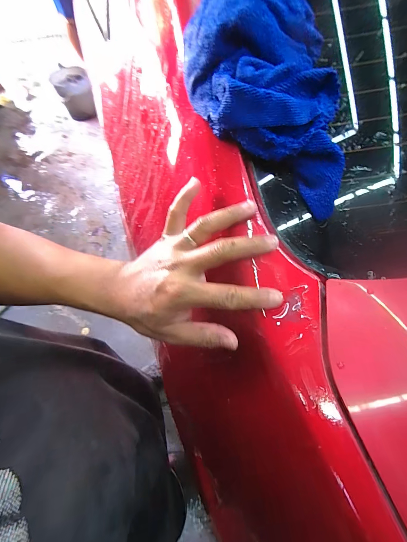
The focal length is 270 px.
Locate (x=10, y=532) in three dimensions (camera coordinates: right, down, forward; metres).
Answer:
(-0.127, 0.175, 0.206)

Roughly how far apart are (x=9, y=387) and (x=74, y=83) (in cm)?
272.9

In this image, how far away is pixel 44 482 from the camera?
0.799 feet

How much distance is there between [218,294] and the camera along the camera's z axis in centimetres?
24.2

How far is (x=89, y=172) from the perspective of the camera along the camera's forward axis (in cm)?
216.1

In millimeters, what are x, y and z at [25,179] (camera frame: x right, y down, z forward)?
(-1369, -734, 2239)

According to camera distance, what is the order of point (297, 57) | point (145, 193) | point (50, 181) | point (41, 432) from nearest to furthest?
point (297, 57) → point (41, 432) → point (145, 193) → point (50, 181)

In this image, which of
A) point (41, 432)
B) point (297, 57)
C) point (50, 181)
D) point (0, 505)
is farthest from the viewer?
point (50, 181)

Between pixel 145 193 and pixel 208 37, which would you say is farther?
pixel 145 193

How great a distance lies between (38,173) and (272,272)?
2.487m

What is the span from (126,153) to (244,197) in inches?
12.73

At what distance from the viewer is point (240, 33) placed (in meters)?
0.223

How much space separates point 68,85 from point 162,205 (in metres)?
2.577

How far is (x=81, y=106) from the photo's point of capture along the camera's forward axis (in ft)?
7.731

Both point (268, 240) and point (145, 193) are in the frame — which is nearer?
point (268, 240)

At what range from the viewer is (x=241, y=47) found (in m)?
0.229

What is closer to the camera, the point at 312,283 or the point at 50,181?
the point at 312,283

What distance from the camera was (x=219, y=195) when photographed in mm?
275

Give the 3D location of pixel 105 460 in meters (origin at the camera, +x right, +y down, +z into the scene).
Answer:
(-0.101, 0.200, 0.313)

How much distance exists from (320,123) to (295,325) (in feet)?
0.591

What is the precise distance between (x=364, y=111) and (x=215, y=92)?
0.764 meters

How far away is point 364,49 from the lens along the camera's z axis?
775 millimetres

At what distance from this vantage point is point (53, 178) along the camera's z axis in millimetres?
2086
